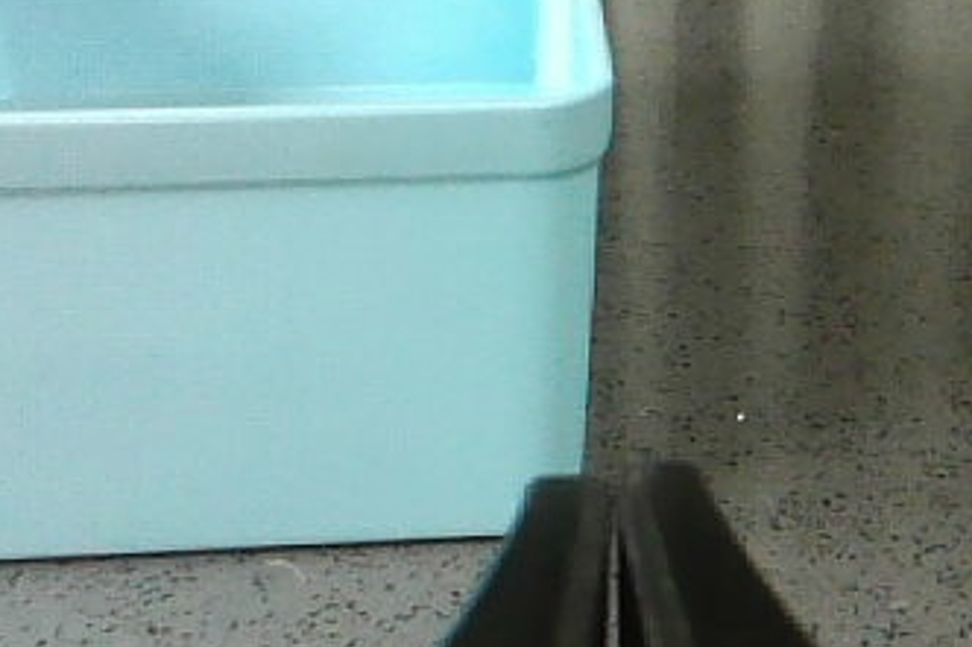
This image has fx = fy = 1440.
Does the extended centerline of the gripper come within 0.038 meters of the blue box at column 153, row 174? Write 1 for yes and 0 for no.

0

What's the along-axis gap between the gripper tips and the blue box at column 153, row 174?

146 millimeters

